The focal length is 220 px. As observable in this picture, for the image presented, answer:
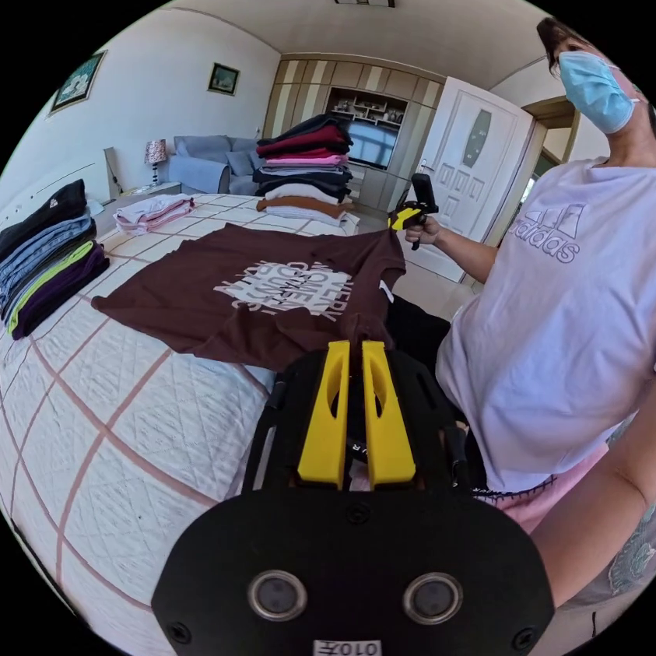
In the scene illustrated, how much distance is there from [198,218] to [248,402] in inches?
36.80

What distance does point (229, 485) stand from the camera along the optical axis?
0.857 ft

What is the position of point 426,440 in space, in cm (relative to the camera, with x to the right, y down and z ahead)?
(3.4, 3.8, 6.4)

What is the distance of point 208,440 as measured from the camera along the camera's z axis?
0.265 metres

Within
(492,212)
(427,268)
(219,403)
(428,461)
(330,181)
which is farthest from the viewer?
(427,268)

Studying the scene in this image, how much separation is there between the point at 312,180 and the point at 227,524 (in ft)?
3.455

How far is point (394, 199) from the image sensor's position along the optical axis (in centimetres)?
368.2

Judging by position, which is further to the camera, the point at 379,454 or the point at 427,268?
the point at 427,268

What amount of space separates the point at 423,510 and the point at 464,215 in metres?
2.935

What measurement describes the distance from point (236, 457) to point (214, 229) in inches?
32.16

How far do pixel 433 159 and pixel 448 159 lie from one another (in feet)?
0.571

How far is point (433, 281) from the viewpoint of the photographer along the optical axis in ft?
8.334

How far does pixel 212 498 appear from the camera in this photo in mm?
226

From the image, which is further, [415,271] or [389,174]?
[389,174]

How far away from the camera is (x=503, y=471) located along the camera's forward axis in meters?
0.250

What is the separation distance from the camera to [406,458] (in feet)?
0.196

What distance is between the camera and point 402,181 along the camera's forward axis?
11.644ft

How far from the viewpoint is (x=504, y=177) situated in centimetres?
154.5

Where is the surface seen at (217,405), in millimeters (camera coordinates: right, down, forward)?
(-174, 116, 304)

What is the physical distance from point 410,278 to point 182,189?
2972mm

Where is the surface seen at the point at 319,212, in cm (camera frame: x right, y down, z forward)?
(-4.7, -52.9, 92.7)

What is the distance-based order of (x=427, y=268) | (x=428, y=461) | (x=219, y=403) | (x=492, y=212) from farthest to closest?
(x=427, y=268) → (x=492, y=212) → (x=219, y=403) → (x=428, y=461)
